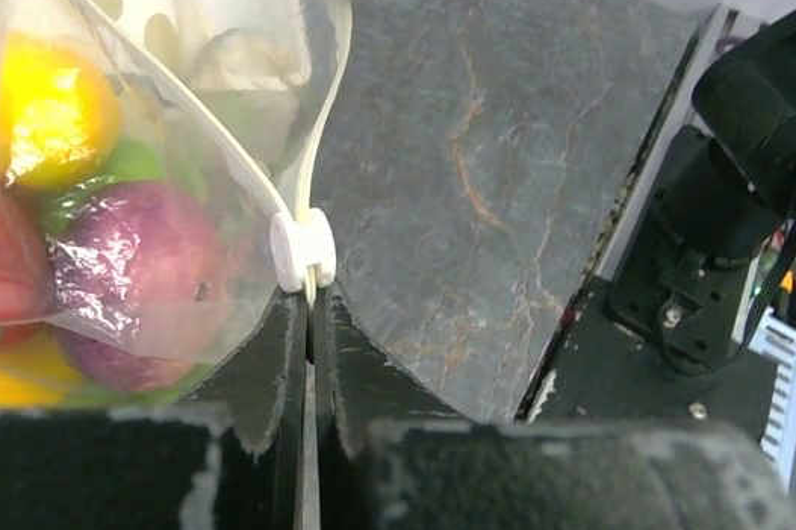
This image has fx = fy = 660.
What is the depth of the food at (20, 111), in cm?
24.5
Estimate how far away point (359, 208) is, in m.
0.409
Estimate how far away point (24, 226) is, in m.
0.232
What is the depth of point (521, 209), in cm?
42.5
